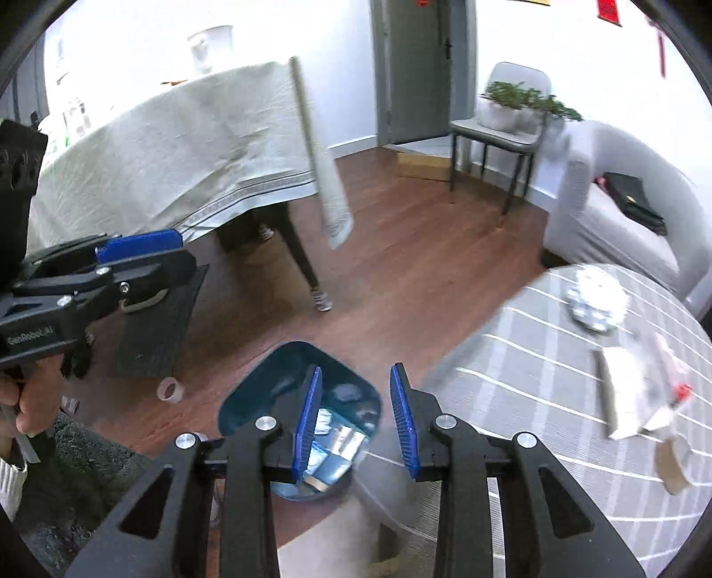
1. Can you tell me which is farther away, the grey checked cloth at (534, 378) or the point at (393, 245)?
The point at (393, 245)
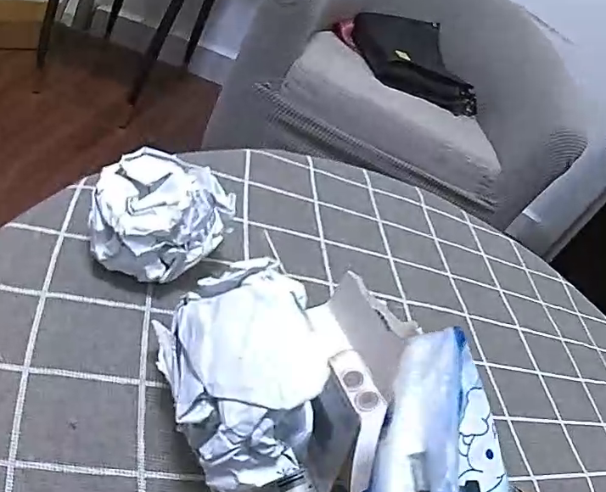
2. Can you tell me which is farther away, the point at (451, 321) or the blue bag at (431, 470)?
The point at (451, 321)
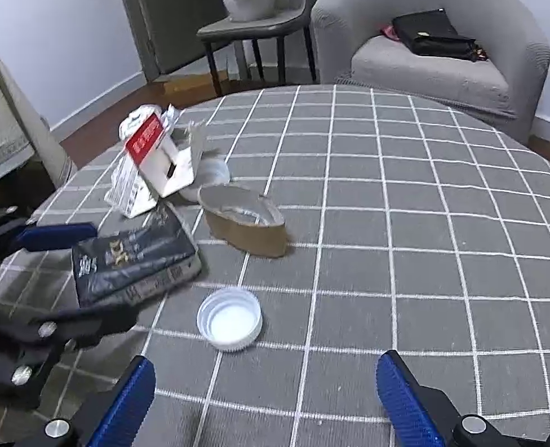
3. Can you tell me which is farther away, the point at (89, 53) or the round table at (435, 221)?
The point at (89, 53)
